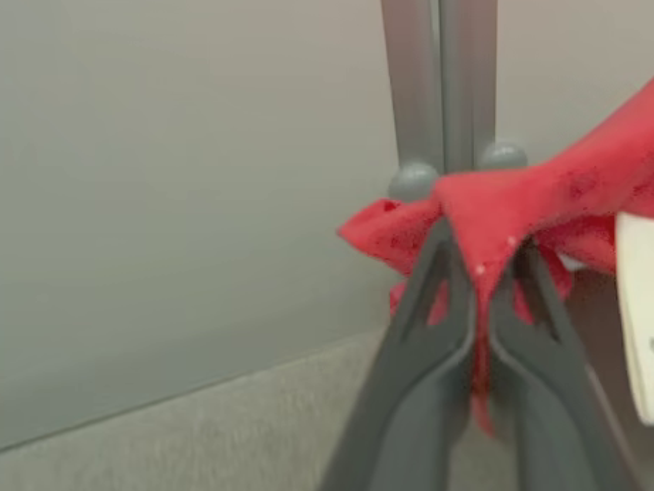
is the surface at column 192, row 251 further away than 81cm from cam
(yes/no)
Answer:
No.
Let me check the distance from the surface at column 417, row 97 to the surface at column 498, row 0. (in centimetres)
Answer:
Approx. 8.3cm.
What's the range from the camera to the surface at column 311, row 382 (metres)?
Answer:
Approx. 0.206m.
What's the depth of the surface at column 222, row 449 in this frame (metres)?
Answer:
Approx. 0.189m.
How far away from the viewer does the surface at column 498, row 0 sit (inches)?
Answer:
Approx. 16.7in.
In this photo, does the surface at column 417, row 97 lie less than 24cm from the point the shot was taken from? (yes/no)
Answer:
No.
